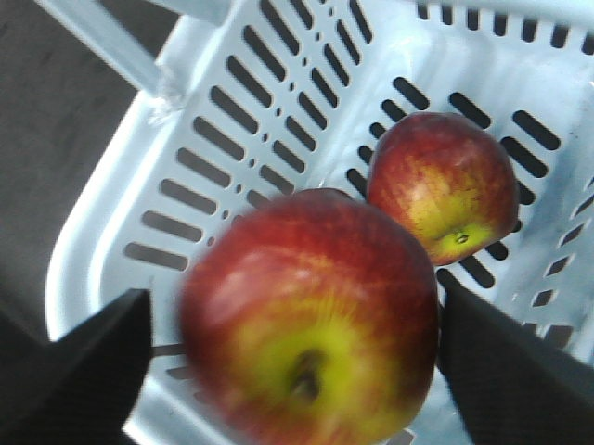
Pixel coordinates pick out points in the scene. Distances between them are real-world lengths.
Input: What is the distance between the spot at pixel (487,253) and the spot at pixel (484,429), measured point to point? A rough figure will do.
Output: 197 millimeters
Input: If you measured straight from the spot at pixel (136,372) to the spot at pixel (472,403) with a ruler, what would you get? A rough figure will do.
Output: 77 millimeters
Input: Which is further into the scene, the spot at pixel (484,429) or the spot at pixel (563,383)?
Output: the spot at pixel (484,429)
Input: Looking at this photo, would you say the spot at pixel (487,253) is nearer to the camera than the spot at pixel (276,349)? Write 1 for yes and 0 for no.
Output: 0
Input: Give the depth of the spot at pixel (494,416) relative to the camera. A rough figure will do.
Output: 95 millimeters
